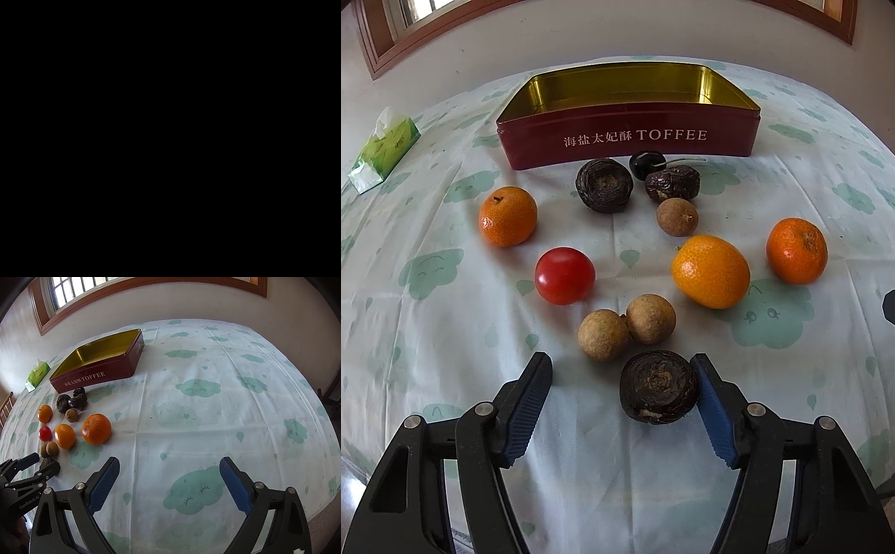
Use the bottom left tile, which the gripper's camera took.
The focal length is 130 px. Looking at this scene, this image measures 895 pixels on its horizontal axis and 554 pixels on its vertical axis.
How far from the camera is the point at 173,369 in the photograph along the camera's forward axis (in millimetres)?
235

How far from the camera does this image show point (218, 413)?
0.173 meters

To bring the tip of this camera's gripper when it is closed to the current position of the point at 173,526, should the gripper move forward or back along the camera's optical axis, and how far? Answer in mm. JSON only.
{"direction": "back", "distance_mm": 29}

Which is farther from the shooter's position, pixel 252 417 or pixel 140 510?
pixel 252 417

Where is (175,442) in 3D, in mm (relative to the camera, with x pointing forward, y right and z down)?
(154, 7, 24)

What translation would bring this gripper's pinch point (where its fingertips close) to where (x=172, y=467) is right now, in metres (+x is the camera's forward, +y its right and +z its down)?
(0.008, 0.001, 0.013)

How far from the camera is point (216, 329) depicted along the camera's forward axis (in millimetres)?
381

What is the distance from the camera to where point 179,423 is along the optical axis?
16.8 cm

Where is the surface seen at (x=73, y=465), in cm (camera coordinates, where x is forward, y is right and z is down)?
(14.3, -14.0, 6.3)

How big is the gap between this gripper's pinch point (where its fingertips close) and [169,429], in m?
0.044

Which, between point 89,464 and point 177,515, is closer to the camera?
point 177,515

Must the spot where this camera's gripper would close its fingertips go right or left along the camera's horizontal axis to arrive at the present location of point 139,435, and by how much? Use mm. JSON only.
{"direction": "left", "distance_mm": 40}

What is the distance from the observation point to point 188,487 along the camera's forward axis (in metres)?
0.124

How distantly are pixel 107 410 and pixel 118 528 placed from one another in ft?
0.558

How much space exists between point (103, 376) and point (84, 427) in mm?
130

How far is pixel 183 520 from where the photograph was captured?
104 millimetres

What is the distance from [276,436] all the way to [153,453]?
17.1 cm

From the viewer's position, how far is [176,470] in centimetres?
13.6

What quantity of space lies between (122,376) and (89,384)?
8.5 cm

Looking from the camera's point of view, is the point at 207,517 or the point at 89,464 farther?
the point at 89,464

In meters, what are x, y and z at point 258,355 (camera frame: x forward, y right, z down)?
(0.269, 0.246, -0.185)

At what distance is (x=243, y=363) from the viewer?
240mm

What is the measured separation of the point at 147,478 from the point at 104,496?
0.063m

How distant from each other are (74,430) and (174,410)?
169 mm

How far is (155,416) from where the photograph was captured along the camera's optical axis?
17.7cm

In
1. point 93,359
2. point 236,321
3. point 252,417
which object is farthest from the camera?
point 236,321

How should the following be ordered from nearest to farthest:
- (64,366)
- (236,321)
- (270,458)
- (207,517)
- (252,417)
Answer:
(207,517)
(270,458)
(252,417)
(64,366)
(236,321)
